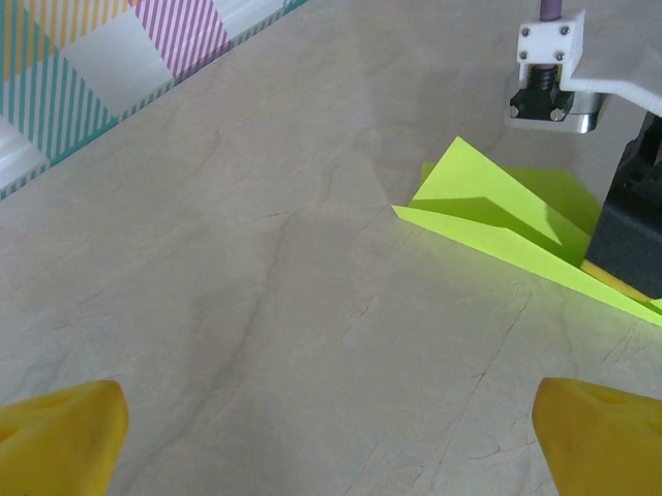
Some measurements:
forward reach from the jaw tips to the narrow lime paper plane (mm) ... 173
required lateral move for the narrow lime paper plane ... right
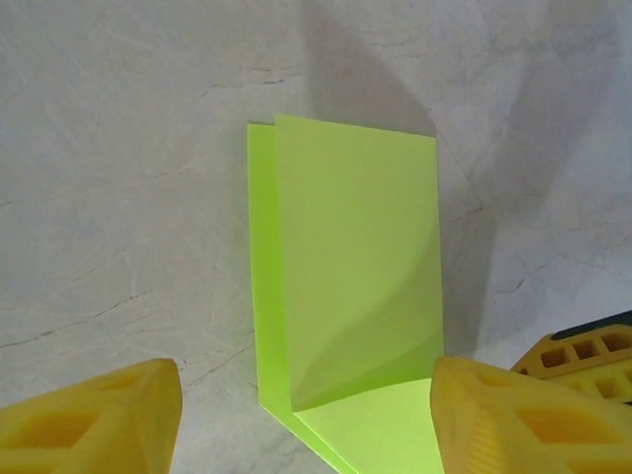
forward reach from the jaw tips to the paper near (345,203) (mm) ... 80
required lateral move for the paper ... right
